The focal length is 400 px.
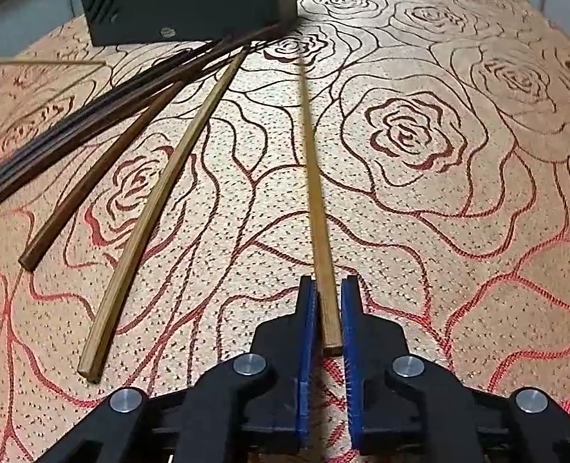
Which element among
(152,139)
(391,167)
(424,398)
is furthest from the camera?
(152,139)

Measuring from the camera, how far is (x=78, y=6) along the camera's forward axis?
80.5 cm

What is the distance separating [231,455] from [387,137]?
17.3 cm

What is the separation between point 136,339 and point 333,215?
0.090 metres

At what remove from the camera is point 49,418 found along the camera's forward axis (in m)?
0.106

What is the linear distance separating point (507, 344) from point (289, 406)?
8.2cm

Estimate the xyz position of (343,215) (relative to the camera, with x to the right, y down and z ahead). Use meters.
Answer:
(0.024, -0.007, 0.161)

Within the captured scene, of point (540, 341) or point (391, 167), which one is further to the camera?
point (391, 167)

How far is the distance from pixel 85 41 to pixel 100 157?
10.88 inches

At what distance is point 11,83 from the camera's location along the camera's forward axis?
1.036ft

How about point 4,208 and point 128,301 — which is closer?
point 128,301

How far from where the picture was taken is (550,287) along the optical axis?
12.5cm

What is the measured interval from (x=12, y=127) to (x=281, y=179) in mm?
226

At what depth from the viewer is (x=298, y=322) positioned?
0.102 meters

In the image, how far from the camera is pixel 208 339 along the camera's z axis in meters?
0.127

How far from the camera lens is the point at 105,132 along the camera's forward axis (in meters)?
0.220

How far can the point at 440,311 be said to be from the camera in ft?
0.413

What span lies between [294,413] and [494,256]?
0.346 ft

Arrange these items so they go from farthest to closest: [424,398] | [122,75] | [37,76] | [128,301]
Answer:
[37,76] → [122,75] → [128,301] → [424,398]

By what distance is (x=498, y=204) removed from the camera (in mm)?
157

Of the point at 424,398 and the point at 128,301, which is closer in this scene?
the point at 424,398

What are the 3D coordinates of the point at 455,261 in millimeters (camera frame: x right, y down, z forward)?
(63, 12, 139)

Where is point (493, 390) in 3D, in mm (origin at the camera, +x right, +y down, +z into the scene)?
(63, 51, 104)
